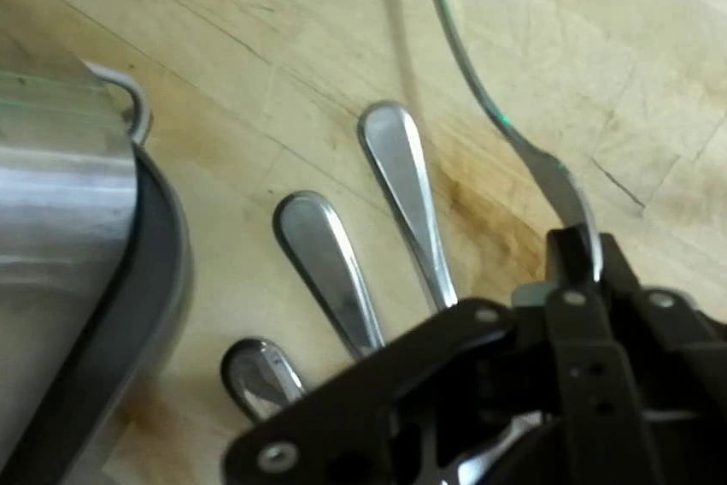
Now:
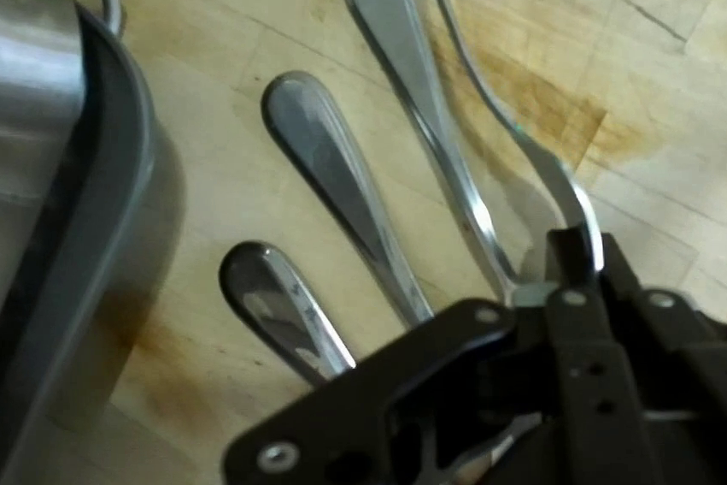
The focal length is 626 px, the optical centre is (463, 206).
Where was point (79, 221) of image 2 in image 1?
[112, 329]
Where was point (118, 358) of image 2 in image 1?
[114, 431]
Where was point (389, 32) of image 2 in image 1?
[394, 167]
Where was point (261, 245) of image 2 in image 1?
[262, 342]
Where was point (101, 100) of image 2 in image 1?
[143, 226]
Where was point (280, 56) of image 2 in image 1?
[295, 174]
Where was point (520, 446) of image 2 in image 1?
on the gripper
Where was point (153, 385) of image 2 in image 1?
[146, 458]
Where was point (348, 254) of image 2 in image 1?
[341, 356]
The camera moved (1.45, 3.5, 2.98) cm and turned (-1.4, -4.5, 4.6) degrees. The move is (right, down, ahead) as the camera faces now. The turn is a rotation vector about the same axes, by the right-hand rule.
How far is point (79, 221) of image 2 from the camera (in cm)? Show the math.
Same point in image 1: (112, 329)
Lens distortion: small
Corrected for the turn = (112, 329) rotated by (1.4, 4.5, -4.6) degrees = (185, 333)
Shift in y = 333 - 221 = 112 px
Pixels from centre = 333 - 206 = 127 px
Depth = (focal length * move down - pixels from centre * move ahead) / shift = (626 * 3.5 - 127 * 2.98) / 112 = (2191 - 378.46) / 112 = 1812.54 / 112 = 16.2 cm
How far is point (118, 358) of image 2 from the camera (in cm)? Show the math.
Same point in image 1: (114, 431)
Lens distortion: small
Corrected for the turn = (114, 431) rotated by (1.4, 4.5, -4.6) degrees = (196, 430)
Shift in x = 196 - 118 = 78 px
Pixels from centre = 196 - 463 = -267 px
Depth = (focal length * move right - pixels from centre * move ahead) / shift = (626 * 1.45 - (-267) * 2.98) / 78 = (907.7 - (-795.66)) / 78 = 1703.36 / 78 = 21.8 cm
